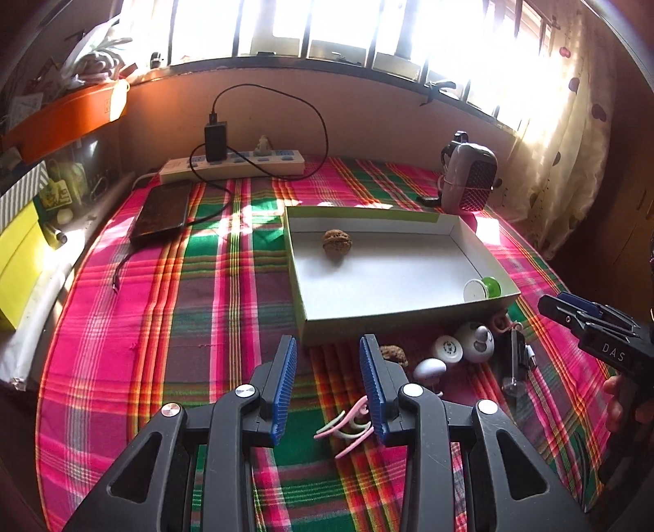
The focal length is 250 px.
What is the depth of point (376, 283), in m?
0.245
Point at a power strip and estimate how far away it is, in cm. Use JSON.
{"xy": [285, 161], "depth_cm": 39.2}
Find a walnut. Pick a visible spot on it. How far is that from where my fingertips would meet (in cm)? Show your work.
Where the fingertips would meet: pixel (326, 343), depth ≈ 13.1 cm
Walnut: pixel (337, 242), depth ≈ 24.7 cm
Ahead = object depth − fingertip depth = 24.7 − 13.1 = 11.6 cm
Right of the fingertips ≈ 1.0 cm
Down from the fingertips ≈ -6.9 cm
Total distance = √(ahead² + right² + down²) = √(11.6² + 1.0² + (-6.9)²) = 13.5 cm
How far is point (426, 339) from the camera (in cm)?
20.5
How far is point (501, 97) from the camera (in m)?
0.454
